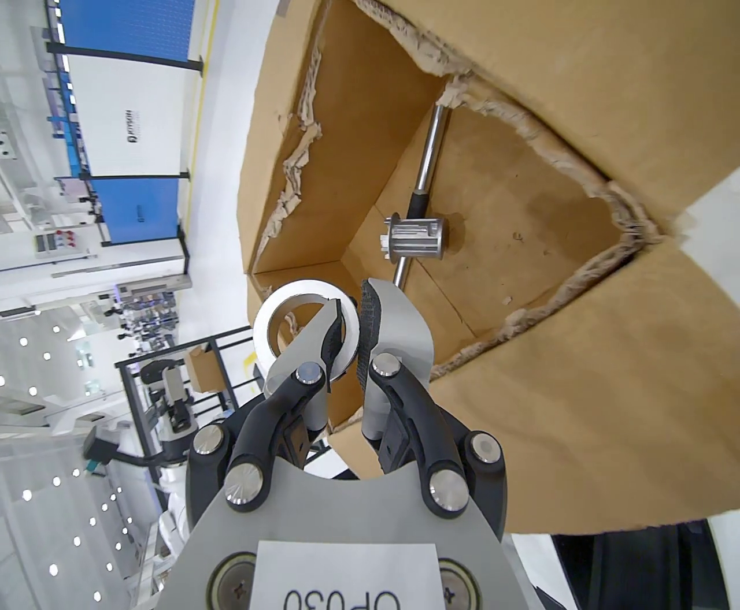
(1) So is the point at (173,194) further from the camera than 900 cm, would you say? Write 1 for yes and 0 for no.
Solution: 0
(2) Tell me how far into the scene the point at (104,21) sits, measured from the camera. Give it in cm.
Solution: 175.4
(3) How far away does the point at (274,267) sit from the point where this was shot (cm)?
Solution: 38.2
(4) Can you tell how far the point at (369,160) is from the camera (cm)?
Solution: 30.5
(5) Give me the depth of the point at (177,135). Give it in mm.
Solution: 2900
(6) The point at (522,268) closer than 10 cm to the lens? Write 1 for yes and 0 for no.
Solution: 0
